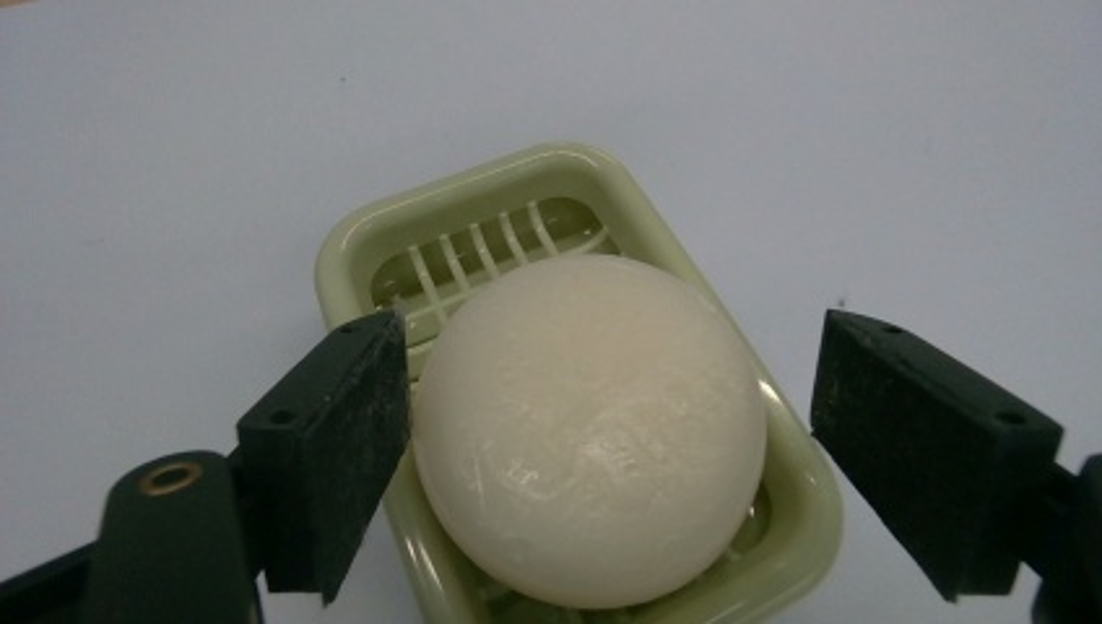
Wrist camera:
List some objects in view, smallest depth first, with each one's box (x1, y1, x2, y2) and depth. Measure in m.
white round soap: [413, 255, 767, 608]; 0.097 m
green plastic soap dish: [314, 143, 842, 624]; 0.152 m

